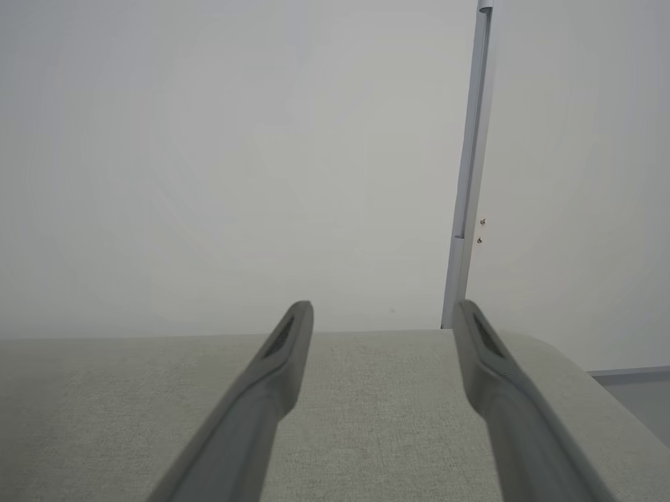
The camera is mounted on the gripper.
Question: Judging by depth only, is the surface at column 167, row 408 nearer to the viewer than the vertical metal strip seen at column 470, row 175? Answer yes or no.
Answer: yes

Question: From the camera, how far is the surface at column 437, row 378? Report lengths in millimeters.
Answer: It's about 376 mm away.

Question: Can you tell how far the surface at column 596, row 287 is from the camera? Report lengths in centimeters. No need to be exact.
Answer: It's about 72 cm away.

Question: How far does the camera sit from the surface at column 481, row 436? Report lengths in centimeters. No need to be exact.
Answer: The depth is 30 cm.

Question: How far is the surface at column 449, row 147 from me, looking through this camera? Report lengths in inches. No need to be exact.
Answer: 22 in or so.

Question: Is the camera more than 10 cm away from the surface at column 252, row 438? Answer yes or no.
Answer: no

